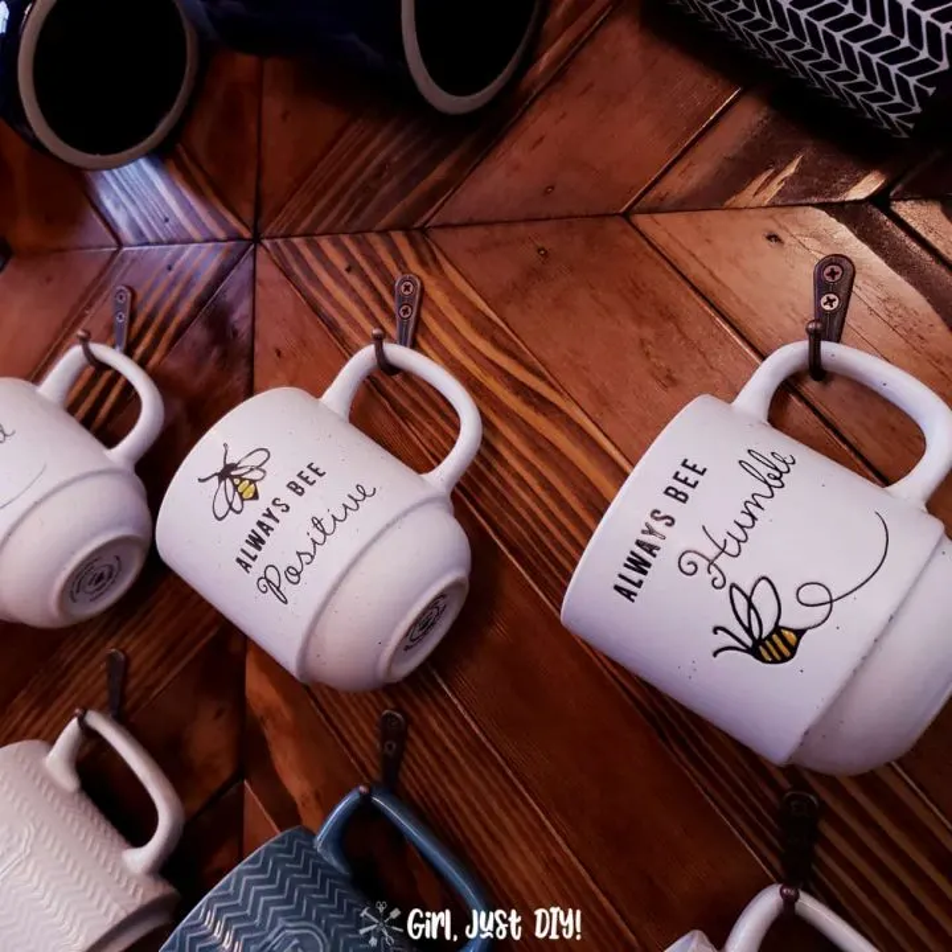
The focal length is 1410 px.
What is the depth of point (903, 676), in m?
0.421
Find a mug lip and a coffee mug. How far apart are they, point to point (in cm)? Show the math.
Mug lip: at (624, 495), depth ≈ 44.5 cm
Coffee mug: at (325, 530), depth ≈ 48.1 cm
Offset across the image ≈ 9.9 cm
Depth offset = 48.1 − 44.5 = 3.6 cm
Straight-line distance = √(offset across the image² + depth offset²) = √(9.9² + 3.6²) = 10.5 cm
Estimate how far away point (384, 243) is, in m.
0.568
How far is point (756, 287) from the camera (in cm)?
50.0
